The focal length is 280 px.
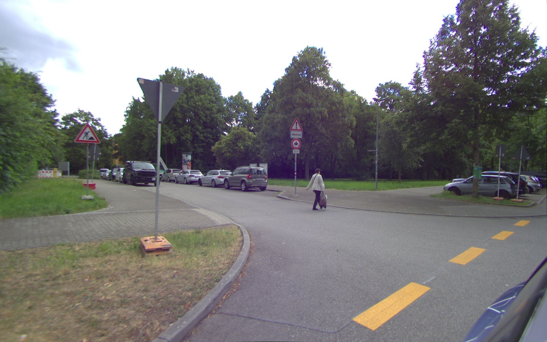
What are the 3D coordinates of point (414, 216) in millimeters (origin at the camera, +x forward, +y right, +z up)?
(9788, 5017, -1629)

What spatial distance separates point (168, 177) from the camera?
3395cm

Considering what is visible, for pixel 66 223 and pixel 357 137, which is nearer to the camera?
pixel 66 223

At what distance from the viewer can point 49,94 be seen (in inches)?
1125

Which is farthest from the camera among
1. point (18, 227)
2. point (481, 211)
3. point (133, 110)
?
point (133, 110)

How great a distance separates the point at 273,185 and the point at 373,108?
75.2 ft

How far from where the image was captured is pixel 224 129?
52256 mm

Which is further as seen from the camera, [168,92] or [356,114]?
[356,114]

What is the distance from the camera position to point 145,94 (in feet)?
16.7

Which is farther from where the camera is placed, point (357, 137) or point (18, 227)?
point (357, 137)

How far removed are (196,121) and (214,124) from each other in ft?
10.3

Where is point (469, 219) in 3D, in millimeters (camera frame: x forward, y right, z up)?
(9486, 6684, -1658)

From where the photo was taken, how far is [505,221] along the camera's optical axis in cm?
889

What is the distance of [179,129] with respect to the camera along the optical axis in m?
45.7

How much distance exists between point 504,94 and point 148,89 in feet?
65.6

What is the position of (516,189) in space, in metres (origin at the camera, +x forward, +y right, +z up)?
(16.39, 14.31, -1.24)

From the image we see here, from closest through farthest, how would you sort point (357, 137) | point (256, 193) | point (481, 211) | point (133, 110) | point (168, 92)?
point (168, 92)
point (481, 211)
point (256, 193)
point (357, 137)
point (133, 110)

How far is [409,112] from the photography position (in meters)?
16.5

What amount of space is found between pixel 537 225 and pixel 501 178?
324 inches

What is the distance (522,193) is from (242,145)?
91.5 feet

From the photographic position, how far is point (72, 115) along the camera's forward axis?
44751mm

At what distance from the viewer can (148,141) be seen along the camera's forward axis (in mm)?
44963

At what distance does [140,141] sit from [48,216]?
2295 inches
